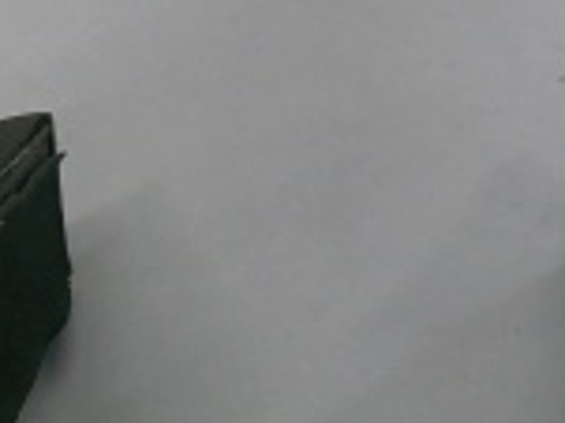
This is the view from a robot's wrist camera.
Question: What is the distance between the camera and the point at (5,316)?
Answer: It's about 7.9 cm away.

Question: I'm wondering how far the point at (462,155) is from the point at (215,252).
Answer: Straight line: 3.7 cm.

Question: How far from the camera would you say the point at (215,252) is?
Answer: Close to 11.0 cm.

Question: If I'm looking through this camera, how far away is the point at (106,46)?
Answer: Roughly 12.5 cm from the viewpoint.

